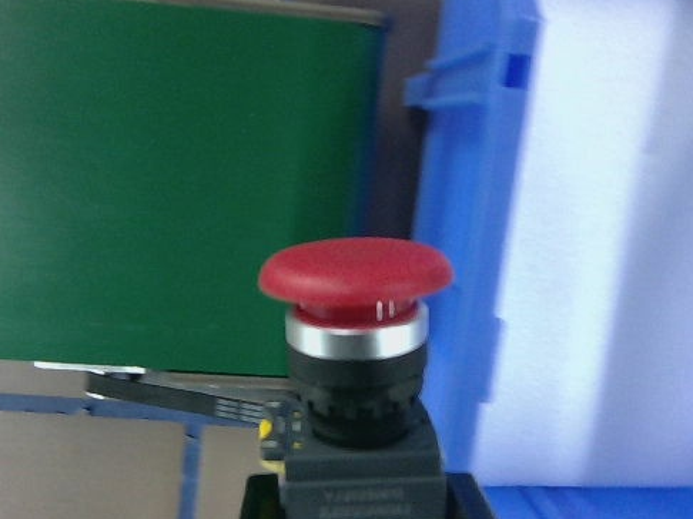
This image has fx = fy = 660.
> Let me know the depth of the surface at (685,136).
It's 35.0 centimeters away.
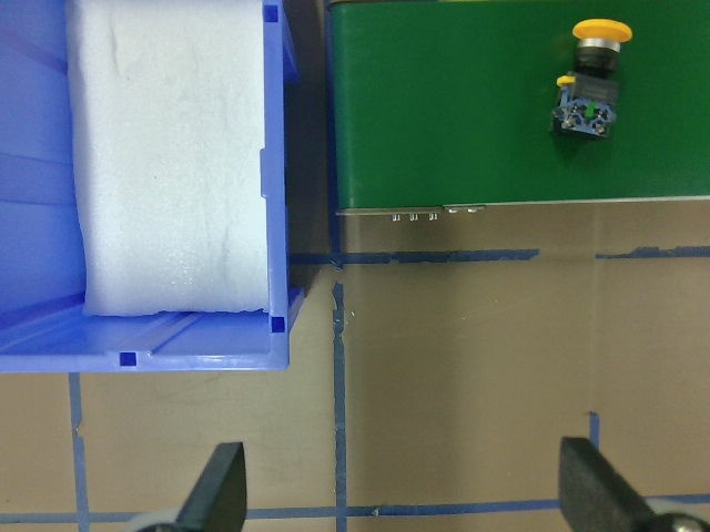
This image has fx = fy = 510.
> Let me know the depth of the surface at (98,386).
It's 46.4 centimeters away.
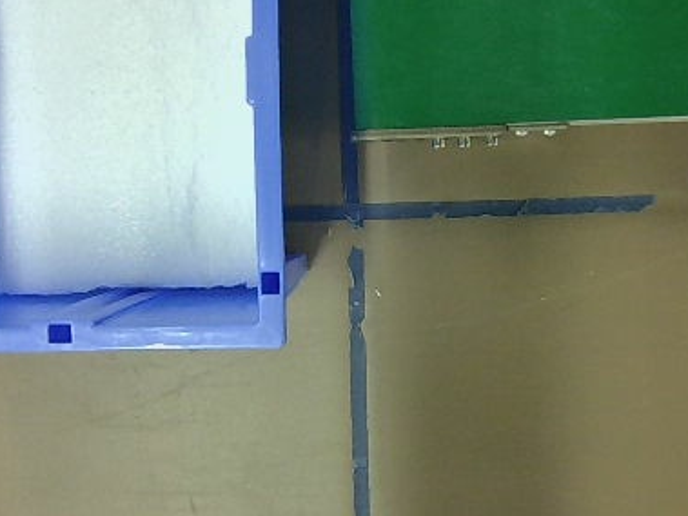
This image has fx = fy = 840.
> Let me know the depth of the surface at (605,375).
It's 51.4 centimeters away.
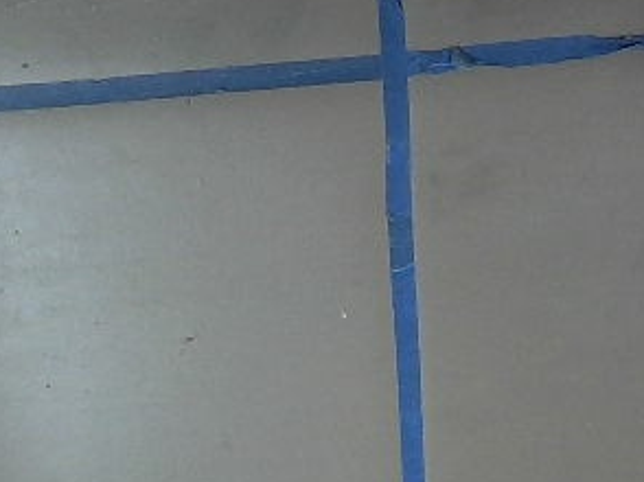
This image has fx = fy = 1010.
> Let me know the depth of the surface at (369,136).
It's 41.0 centimeters away.
